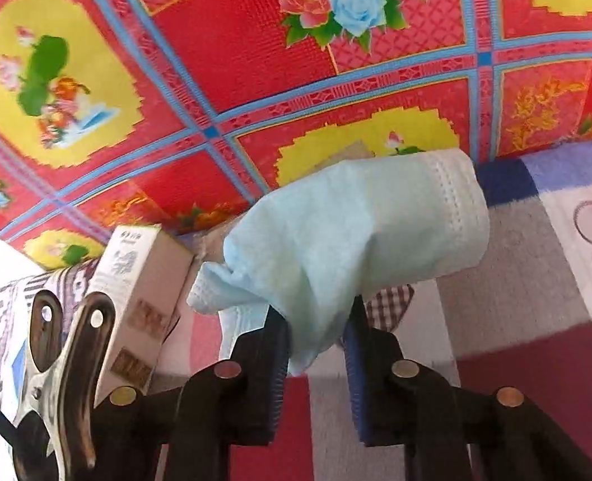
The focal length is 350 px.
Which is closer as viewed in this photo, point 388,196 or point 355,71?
point 388,196

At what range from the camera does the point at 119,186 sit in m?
0.231

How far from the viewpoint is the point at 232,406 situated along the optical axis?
0.073 metres

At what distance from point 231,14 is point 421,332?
0.588 feet

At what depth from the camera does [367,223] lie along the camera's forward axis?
107 mm

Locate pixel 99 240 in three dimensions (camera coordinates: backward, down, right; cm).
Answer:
(-29.2, 0.3, -18.8)

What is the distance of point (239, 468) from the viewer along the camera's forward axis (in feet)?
0.518

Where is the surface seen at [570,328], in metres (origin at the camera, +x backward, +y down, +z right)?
(-0.127, 0.047, 0.135)

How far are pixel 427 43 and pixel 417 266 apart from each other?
114 mm

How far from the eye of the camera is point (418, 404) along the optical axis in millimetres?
65

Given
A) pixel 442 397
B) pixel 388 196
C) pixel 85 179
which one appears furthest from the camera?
pixel 85 179

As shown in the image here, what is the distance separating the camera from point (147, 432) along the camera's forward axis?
0.066 m

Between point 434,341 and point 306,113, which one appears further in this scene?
point 306,113

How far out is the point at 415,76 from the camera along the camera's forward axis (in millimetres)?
160

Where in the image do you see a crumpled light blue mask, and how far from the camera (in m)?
[353,232], 0.109 m

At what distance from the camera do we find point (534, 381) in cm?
12.5

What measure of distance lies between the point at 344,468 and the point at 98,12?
25.1 centimetres

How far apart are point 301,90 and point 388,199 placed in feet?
0.311
